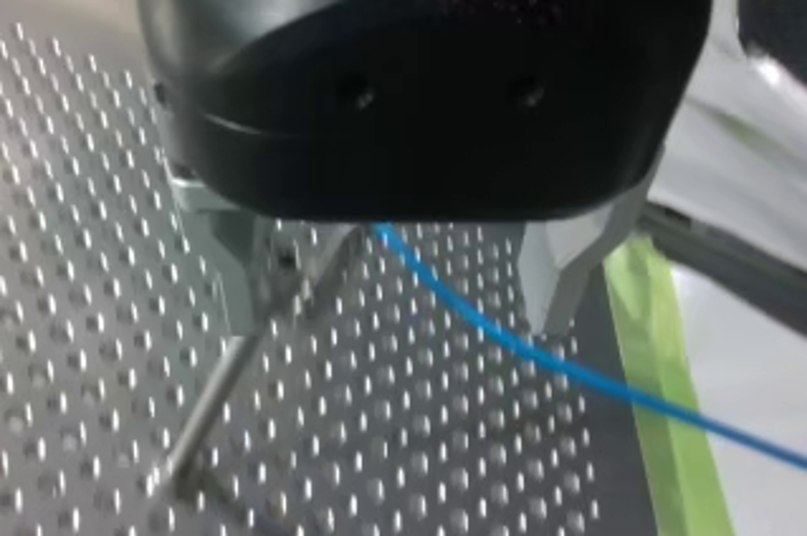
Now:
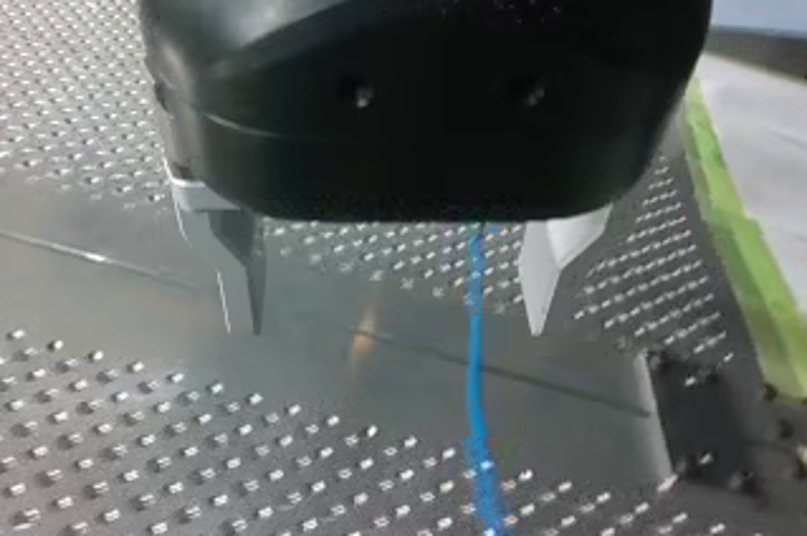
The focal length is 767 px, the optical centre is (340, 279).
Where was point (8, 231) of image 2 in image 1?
out of view
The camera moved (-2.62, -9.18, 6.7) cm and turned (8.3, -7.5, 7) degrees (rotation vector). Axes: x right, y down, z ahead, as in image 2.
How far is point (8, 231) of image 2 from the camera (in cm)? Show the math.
Same point in image 1: out of view, so can't triangulate
Depth ≈ 43.1 cm
